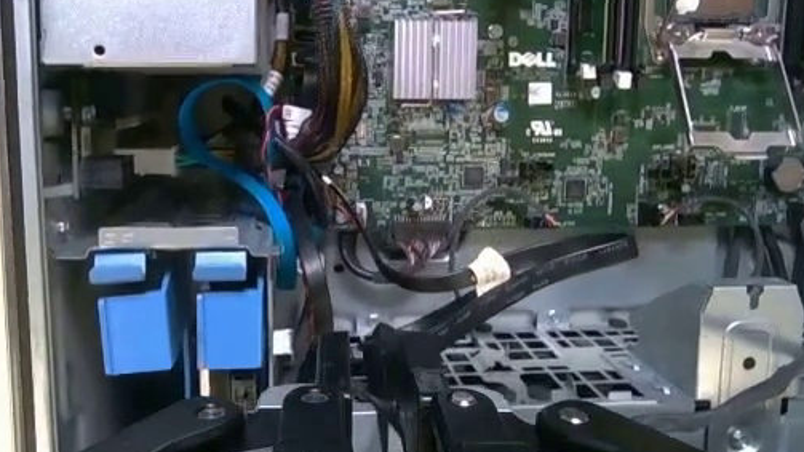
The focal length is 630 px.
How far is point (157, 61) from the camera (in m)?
0.184
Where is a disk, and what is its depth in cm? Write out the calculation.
Location: (157, 315)
Edge pixels: (134, 294), (141, 372)
Apparent span = √((141 − 134)² + (372 − 294)²) = 78 px
Actual span ≈ 2.6 cm
Depth = focal length × actual span ÷ apparent span = 630 × 2.6 ÷ 78 = 21.0 cm
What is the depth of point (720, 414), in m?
0.239
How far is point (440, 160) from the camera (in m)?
0.341
